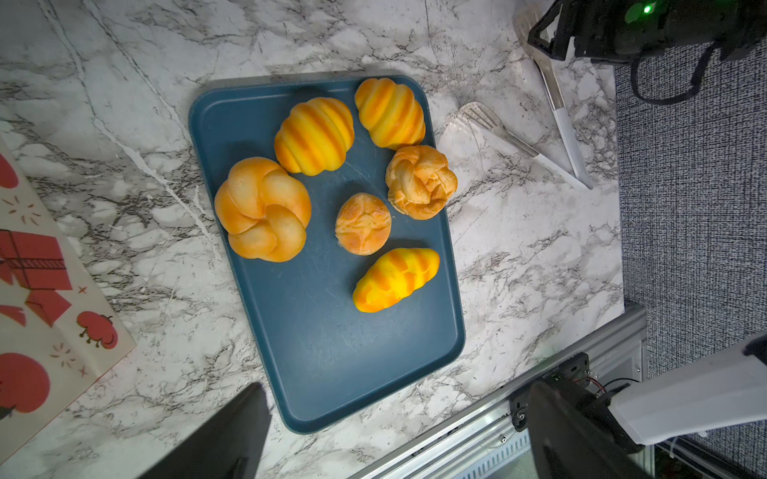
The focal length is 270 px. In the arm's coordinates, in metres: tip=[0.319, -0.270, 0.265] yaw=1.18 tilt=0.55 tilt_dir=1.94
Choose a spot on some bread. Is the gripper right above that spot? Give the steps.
Bread: pixel (262, 202)
Spot straight below the gripper: (308, 270)
Gap right in the image ≈ -0.045 m
Gap up in the image ≈ 0.072 m
Image right, in the arm's axes = (cos(yaw), sin(yaw)) = (cos(1.18), sin(1.18)) = (0.381, 0.925)
Image up, in the arm's axes = (-sin(yaw), cos(yaw)) = (-0.925, 0.381)
Move = gap right * image right + gap up * image up = -0.045 * (0.381, 0.925) + 0.072 * (-0.925, 0.381) = (-0.084, -0.014) m
Target = tip + move = (0.319, -0.270) + (-0.084, -0.014) = (0.235, -0.284) m
Length of the move = sqrt((-0.084)^2 + (-0.014)^2) = 0.085 m
Lined up (within 0.02 m)? 0.085 >= 0.02, so no
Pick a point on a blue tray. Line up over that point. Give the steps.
Blue tray: pixel (339, 356)
Spot straight below the gripper: (308, 270)
Gap right in the image ≈ 0.036 m
Gap up in the image ≈ -0.108 m
Image right, in the arm's axes = (cos(yaw), sin(yaw)) = (cos(1.18), sin(1.18)) = (0.381, 0.925)
Image up, in the arm's axes = (-sin(yaw), cos(yaw)) = (-0.925, 0.381)
Move = gap right * image right + gap up * image up = 0.036 * (0.381, 0.925) + (-0.108) * (-0.925, 0.381) = (0.114, -0.008) m
Target = tip + move = (0.319, -0.270) + (0.114, -0.008) = (0.433, -0.278) m
Length of the move = sqrt(0.114^2 + (-0.008)^2) = 0.114 m
Lined up to begin with (within 0.02 m)? 0.114 >= 0.02, so no
